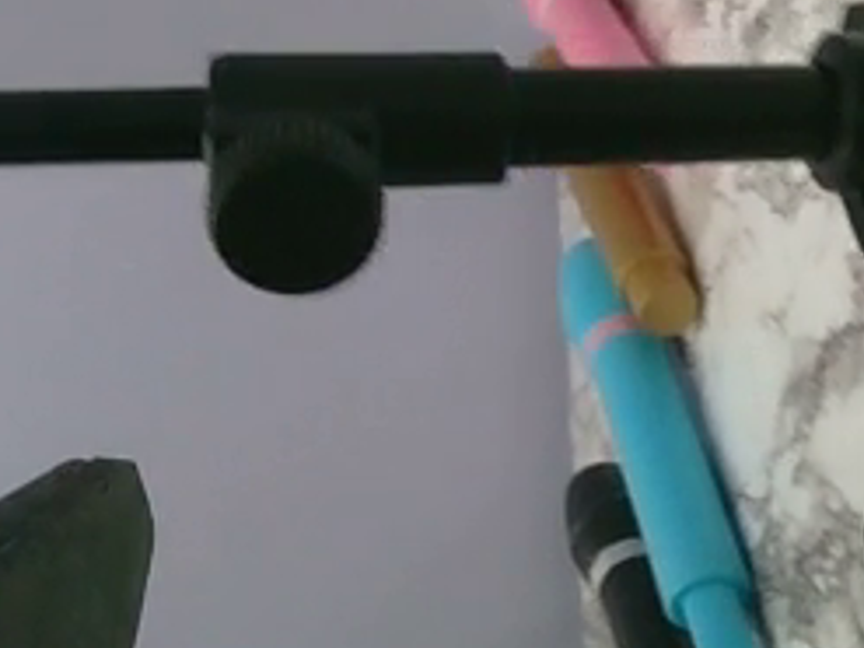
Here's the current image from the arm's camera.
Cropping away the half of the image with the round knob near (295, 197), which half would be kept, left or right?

right

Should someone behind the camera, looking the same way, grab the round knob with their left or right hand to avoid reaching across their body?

left

